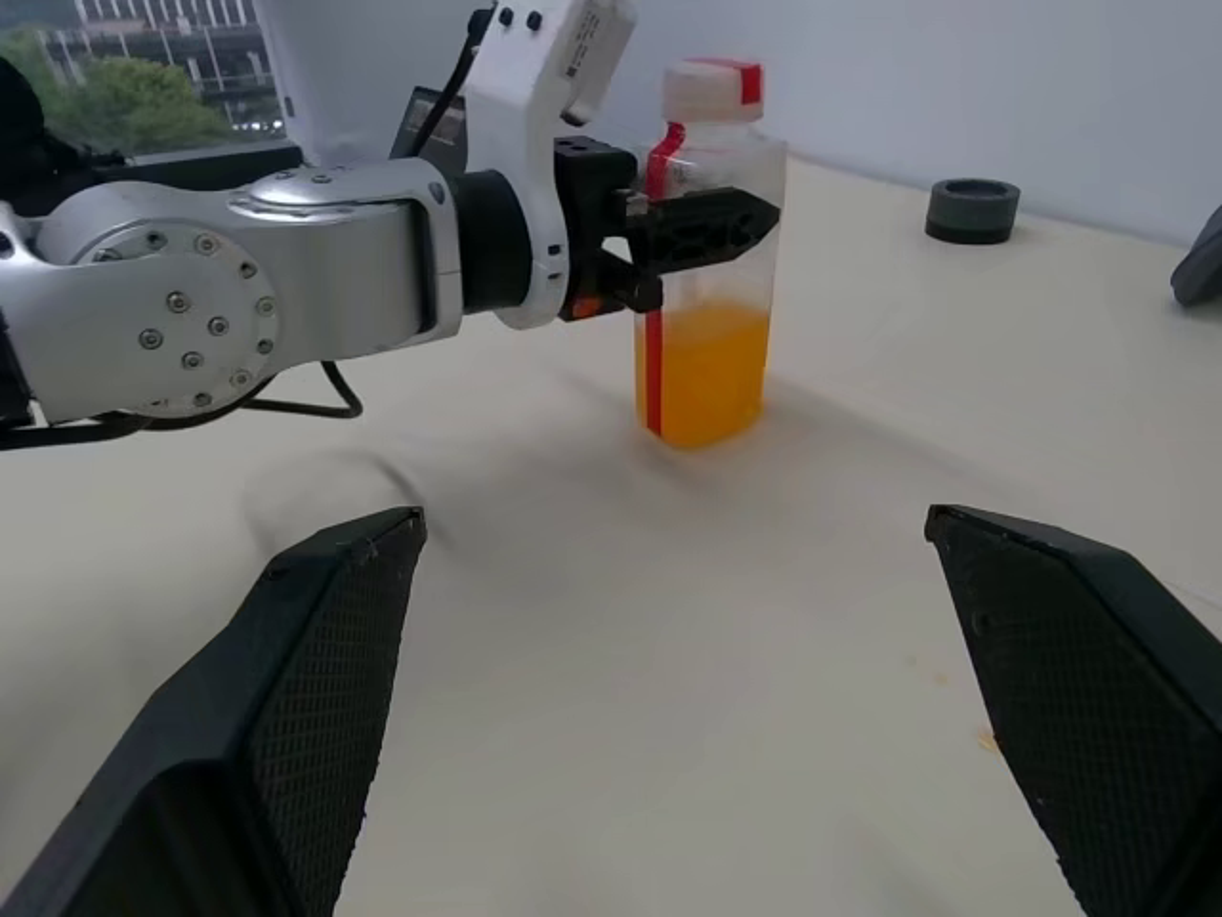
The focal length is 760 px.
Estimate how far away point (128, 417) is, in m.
0.230
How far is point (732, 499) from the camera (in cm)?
33.1
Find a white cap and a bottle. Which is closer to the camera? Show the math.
White cap: at (707, 90), depth ≈ 29.0 cm
Bottle: at (701, 348), depth ≈ 33.4 cm
Comparison: 29.0 < 33.4
Closer to the camera: white cap
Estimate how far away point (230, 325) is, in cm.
22.4
